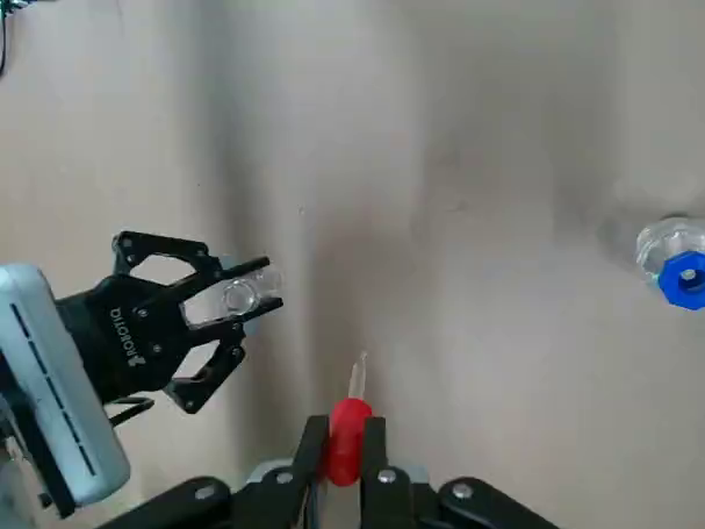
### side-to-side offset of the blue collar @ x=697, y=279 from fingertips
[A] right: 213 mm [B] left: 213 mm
A

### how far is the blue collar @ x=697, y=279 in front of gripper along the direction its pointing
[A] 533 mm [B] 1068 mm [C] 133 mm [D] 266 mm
C

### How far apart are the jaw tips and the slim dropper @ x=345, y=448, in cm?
1.4 cm.

